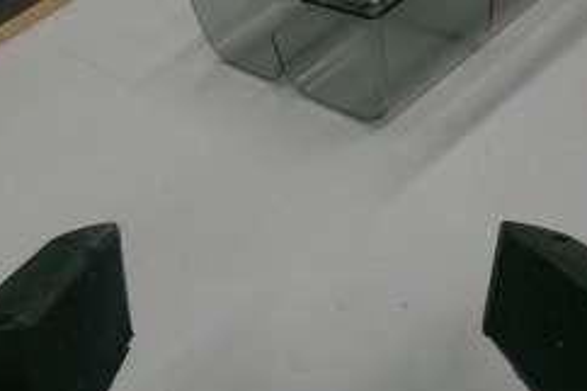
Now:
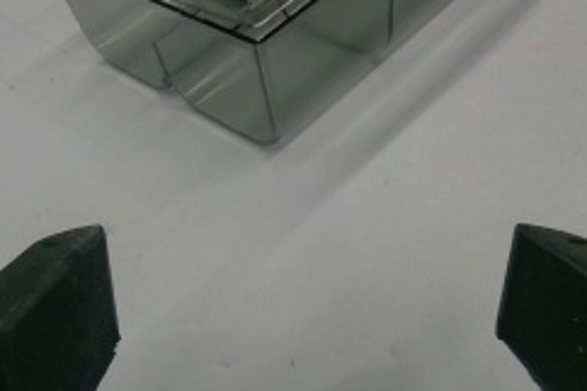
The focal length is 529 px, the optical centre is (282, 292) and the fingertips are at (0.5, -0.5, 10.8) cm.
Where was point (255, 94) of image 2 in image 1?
[369, 70]
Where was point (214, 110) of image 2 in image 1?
[324, 93]
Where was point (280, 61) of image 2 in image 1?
[392, 39]
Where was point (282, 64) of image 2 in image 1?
[394, 42]
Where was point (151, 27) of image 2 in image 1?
[273, 20]
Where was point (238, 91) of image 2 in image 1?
[353, 69]
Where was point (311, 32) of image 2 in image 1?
[414, 22]
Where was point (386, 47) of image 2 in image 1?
[485, 33]
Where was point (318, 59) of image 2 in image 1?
[420, 45]
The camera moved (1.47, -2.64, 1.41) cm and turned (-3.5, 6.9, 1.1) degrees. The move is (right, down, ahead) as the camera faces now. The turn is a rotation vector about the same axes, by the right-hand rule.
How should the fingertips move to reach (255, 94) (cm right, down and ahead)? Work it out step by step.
Match in image 1: (369, 70)
Lens distortion: small
Corrected for the turn = (369, 70) rotated by (3.5, -6.9, -1.1) degrees = (301, 33)
Parallax in y = 33 - 94 = -61 px
Pixels from centre = 33 - 292 = -259 px
Depth = (focal length * move down - pixels from centre * move ahead) / parallax = (529 * (-2.64) - (-259) * 1.41) / (-61) = (-1396.56 - (-365.19)) / (-61) = -1031.37 / (-61) = 16.9 cm
Right of the camera = (x - centre x) * depth / focal length = (255 - 282) * 16.9 / 529 = -0.9 cm
Down from the camera = (y - centre y) * depth / focal length = (94 - 292) * 16.9 / 529 = -6.3 cm
Offset = (right, down, depth) - fingertips = (-0.9, -6.3, 16.9) - (0.5, -0.5, 10.8) = (-1.4, -5.8, 6.1) cm
Is that point where the fingertips would close? no
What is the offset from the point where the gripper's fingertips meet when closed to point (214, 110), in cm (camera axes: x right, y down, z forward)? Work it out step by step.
Match in image 1: (324, 93)
Lens distortion: small
Corrected for the turn = (324, 93) rotated by (3.5, -6.9, -1.1) degrees = (256, 55)
Parallax in y = 55 - 110 = -55 px
Pixels from centre = 55 - 292 = -237 px
Depth = (focal length * move down - pixels from centre * move ahead) / parallax = (529 * (-2.64) - (-237) * 1.41) / (-55) = (-1396.56 - (-334.17)) / (-55) = -1062.39 / (-55) = 19.3 cm
Right of the camera = (x - centre x) * depth / focal length = (214 - 282) * 19.3 / 529 = -2.5 cm
Down from the camera = (y - centre y) * depth / focal length = (110 - 292) * 19.3 / 529 = -6.6 cm
Offset = (right, down, depth) - fingertips = (-2.5, -6.6, 19.3) - (0.5, -0.5, 10.8) = (-3.0, -6.1, 8.5) cm
Is that point where the fingertips would close? no
